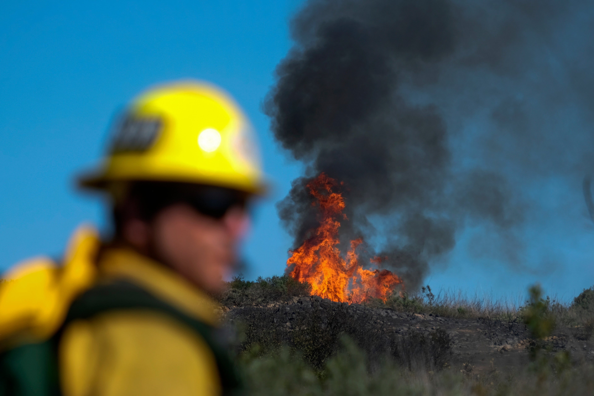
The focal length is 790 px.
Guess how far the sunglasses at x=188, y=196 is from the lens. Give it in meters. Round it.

The sunglasses at x=188, y=196 sits about 1.29m away.

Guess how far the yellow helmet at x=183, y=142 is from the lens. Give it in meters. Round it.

The yellow helmet at x=183, y=142 sits about 1.34m away.

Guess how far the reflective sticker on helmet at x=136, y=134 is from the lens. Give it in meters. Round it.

The reflective sticker on helmet at x=136, y=134 sits about 1.35m away.

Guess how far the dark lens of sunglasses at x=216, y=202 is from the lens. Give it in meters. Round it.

The dark lens of sunglasses at x=216, y=202 sits about 1.30m away.

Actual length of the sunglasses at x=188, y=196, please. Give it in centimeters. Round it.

About 19cm, I think.

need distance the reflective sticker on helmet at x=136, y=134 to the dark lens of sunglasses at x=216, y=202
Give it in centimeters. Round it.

I get 19cm.

